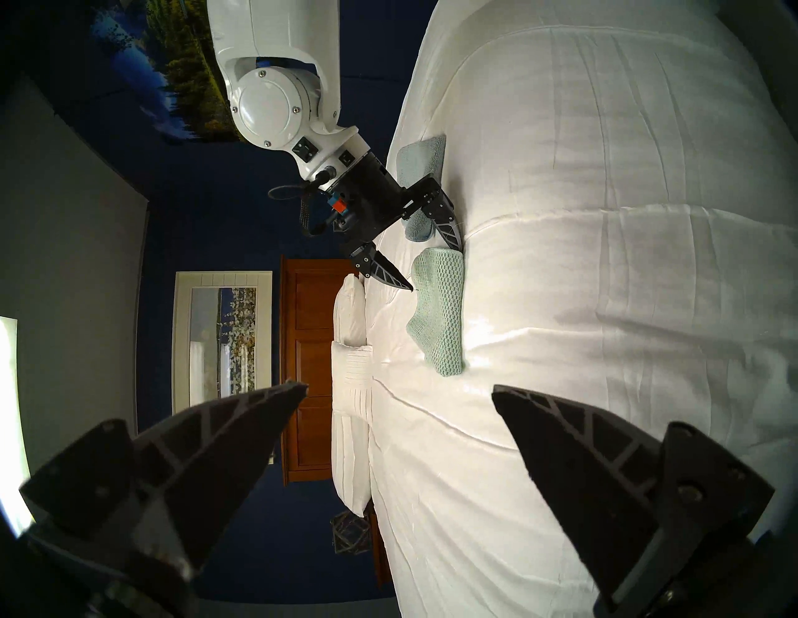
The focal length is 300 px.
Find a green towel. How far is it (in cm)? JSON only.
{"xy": [433, 327], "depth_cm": 40.9}
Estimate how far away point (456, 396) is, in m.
0.36
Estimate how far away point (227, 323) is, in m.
2.17
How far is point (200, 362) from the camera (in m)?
2.11
